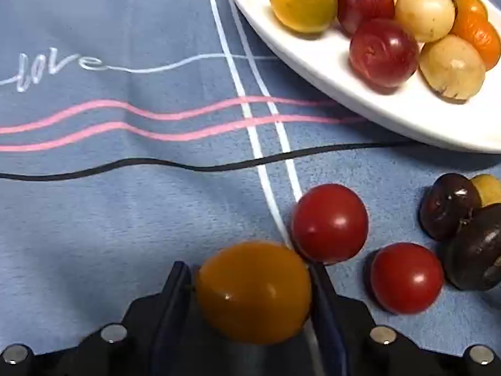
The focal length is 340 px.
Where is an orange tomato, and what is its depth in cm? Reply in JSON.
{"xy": [252, 291], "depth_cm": 10.0}
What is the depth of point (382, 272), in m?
0.123
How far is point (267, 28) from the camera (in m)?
0.152
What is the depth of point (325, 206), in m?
0.127
